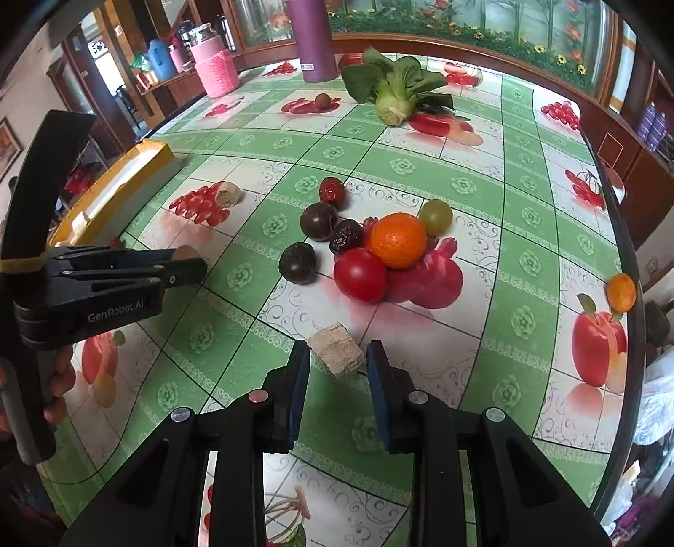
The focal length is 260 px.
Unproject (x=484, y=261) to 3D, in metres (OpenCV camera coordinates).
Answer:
(0.103, -0.013, 0.158)

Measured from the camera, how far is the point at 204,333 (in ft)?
0.527

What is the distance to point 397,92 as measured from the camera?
0.226 meters

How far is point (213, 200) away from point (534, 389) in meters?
0.300

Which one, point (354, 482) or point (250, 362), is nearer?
point (354, 482)

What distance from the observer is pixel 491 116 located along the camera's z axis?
252mm

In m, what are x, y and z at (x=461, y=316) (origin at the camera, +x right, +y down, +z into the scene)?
(0.077, 0.022, 0.143)

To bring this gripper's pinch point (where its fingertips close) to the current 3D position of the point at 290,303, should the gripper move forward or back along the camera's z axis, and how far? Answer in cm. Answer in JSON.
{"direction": "forward", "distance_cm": 3.4}

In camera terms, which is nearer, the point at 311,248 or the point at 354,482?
the point at 354,482

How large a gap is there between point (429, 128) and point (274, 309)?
9.89 inches

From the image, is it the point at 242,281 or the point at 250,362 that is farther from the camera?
the point at 242,281

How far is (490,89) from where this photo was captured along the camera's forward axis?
27.9 cm

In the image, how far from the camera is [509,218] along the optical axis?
6.78 inches

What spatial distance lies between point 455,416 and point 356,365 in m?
0.057

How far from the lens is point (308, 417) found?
128 millimetres

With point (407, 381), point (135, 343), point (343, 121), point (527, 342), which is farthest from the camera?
point (343, 121)

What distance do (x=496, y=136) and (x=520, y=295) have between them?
21.2cm

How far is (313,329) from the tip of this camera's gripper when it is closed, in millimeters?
29

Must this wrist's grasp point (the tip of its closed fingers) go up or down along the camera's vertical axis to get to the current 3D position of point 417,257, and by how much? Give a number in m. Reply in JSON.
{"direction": "up", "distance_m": 0.050}

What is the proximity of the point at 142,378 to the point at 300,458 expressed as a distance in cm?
13.5

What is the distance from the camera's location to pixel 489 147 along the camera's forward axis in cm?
21.9

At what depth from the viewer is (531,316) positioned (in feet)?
0.440

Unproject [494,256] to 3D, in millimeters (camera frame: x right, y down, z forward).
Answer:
(113, -17, 158)

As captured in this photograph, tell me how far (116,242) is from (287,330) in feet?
0.780

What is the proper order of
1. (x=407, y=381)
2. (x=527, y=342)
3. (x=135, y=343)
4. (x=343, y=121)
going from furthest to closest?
(x=343, y=121) > (x=135, y=343) > (x=527, y=342) > (x=407, y=381)

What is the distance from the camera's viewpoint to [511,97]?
0.266 metres

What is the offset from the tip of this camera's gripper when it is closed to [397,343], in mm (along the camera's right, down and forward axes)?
(35, -1, 13)
